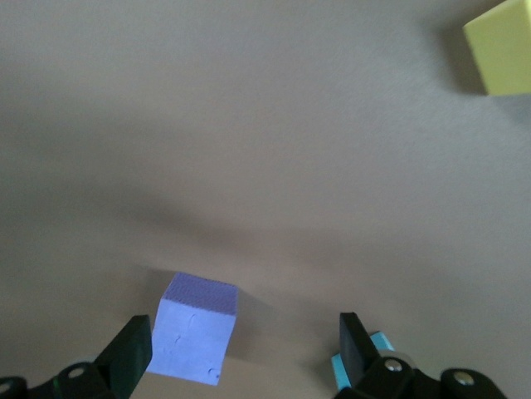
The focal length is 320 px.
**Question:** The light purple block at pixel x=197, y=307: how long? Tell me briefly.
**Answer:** Somewhere around 7.7 centimeters.

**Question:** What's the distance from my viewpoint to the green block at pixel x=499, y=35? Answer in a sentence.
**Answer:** That's 20.9 centimeters.

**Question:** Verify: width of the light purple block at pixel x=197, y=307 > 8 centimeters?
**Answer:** no

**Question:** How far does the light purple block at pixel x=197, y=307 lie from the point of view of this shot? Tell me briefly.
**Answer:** Approximately 23.5 centimeters.

